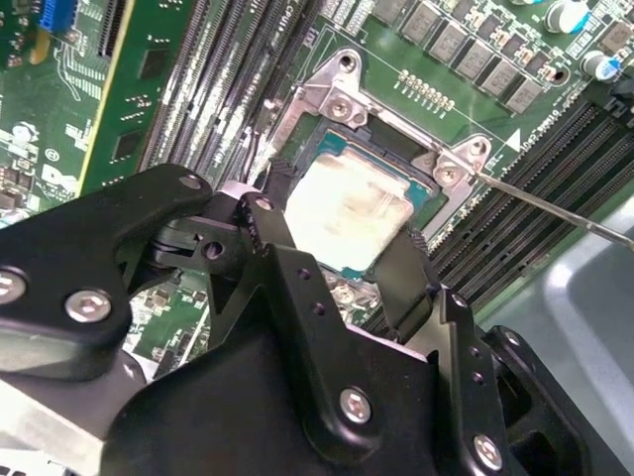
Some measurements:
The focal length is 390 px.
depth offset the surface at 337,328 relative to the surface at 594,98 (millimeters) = -49
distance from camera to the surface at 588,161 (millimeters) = 140
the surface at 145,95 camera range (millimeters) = 123
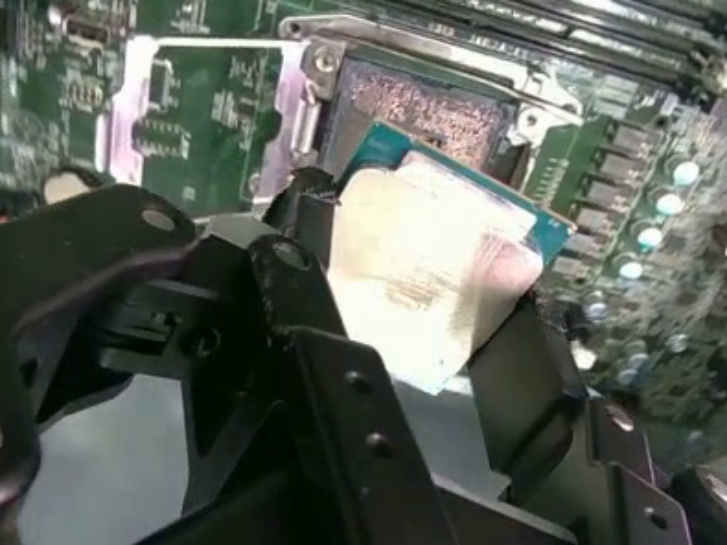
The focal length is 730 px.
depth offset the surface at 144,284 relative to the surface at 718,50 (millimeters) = -130
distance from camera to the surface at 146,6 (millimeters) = 236
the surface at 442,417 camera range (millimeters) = 292
